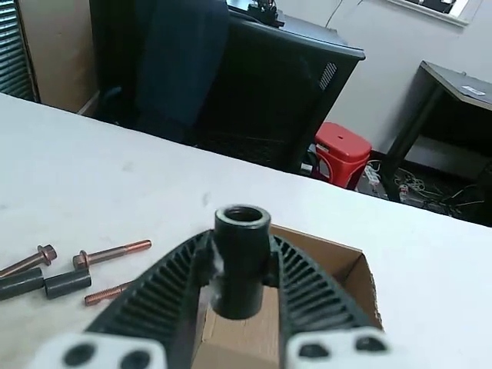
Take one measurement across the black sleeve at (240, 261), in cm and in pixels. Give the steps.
Physical size ~ 2.0 cm
Opposite edges: (213, 260), (271, 264)
Size in pixels = sqrt((271 - 213)**2 + (264 - 260)**2) = 58 px
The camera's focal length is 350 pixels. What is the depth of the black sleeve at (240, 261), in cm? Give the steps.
Depth = focal length * physical size / size in pixels = 350 * 2.0 / 58 = 12.1 cm
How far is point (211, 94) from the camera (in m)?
0.619
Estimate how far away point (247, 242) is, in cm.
11.5
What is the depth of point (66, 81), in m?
1.177
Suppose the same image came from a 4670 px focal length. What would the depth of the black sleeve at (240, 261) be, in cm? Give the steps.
Depth = focal length * physical size / size in pixels = 4670 * 2.0 / 58 = 161.0 cm
